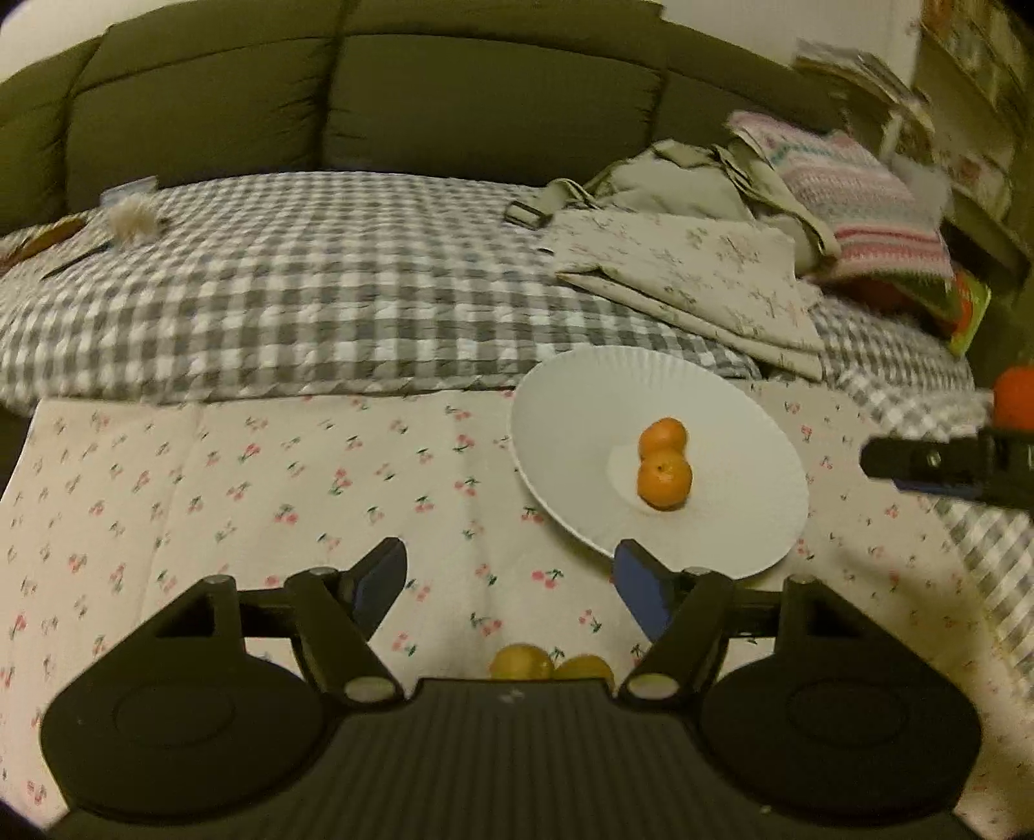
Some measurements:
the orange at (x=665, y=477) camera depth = 12 inches
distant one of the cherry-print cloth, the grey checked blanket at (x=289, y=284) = the grey checked blanket
